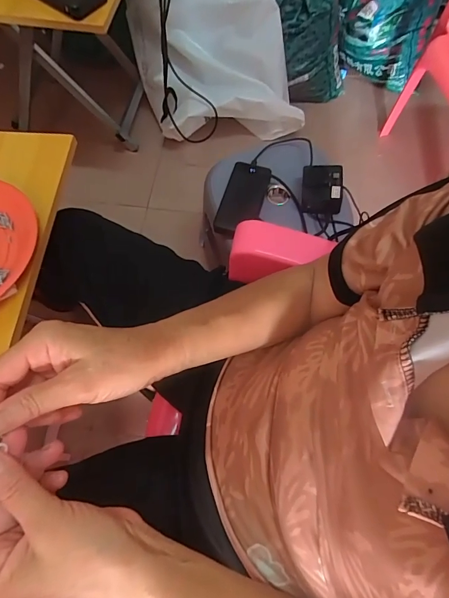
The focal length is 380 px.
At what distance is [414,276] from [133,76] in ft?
3.922

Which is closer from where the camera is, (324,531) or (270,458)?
(324,531)

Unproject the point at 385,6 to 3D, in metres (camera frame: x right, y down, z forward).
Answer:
(0.403, -0.732, 0.922)

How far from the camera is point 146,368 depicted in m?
0.279

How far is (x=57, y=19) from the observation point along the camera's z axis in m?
0.621

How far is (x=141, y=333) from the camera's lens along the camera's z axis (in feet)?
0.937

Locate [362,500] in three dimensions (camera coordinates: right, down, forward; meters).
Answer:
(0.089, 0.130, 0.243)

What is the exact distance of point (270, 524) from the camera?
0.328 metres

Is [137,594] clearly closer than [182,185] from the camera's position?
Yes

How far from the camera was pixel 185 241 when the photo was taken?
1.059 metres

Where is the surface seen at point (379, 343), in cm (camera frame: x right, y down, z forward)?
(10.6, 3.0, 25.5)

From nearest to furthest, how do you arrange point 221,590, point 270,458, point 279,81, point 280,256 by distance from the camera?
1. point 221,590
2. point 270,458
3. point 280,256
4. point 279,81

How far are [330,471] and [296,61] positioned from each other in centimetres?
105.7

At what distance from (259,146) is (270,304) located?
895mm

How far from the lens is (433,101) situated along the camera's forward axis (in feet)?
3.578

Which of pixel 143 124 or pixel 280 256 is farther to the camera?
pixel 143 124

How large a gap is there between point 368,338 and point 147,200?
2.996ft

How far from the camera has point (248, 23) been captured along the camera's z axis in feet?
3.057

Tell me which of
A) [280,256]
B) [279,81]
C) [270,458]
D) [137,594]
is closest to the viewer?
[137,594]

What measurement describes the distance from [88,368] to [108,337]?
2.5 centimetres

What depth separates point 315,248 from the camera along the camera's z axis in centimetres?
46.7

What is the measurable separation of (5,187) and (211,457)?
1.332 feet

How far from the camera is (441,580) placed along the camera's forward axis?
7.71 inches
